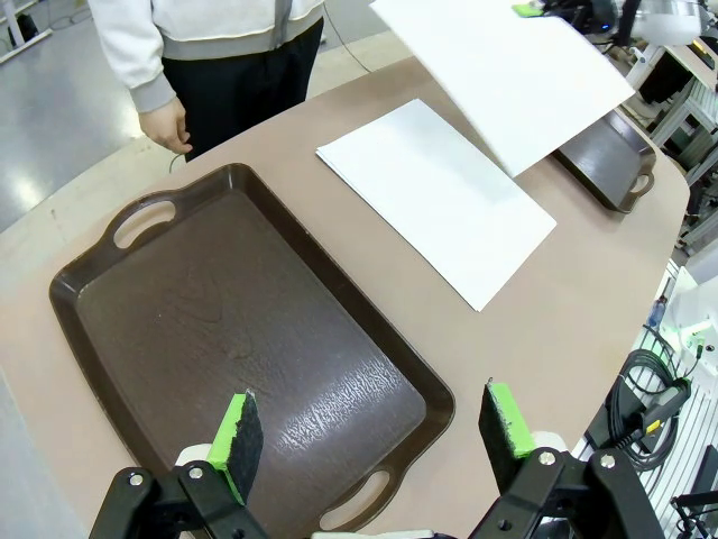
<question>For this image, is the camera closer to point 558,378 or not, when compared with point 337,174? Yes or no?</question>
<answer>yes</answer>
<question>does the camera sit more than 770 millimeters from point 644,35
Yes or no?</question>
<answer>no</answer>
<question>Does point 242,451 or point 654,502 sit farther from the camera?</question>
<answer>point 654,502</answer>
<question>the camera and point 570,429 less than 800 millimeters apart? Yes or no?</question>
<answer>yes</answer>
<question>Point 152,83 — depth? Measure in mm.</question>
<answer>503 millimeters</answer>
